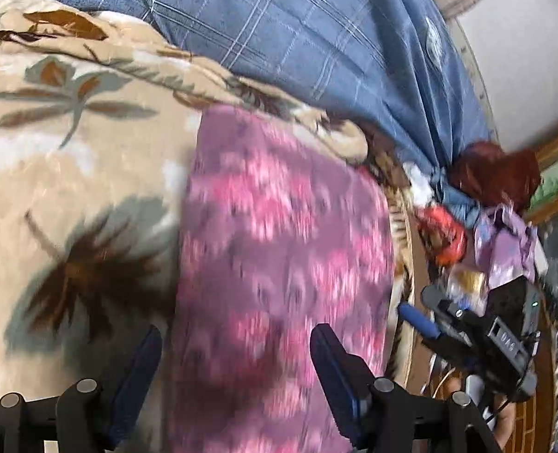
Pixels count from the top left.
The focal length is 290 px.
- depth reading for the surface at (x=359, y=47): 45.6 centimeters.
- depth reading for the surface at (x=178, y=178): 23.6 centimeters.
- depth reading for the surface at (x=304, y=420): 15.2 centimeters.
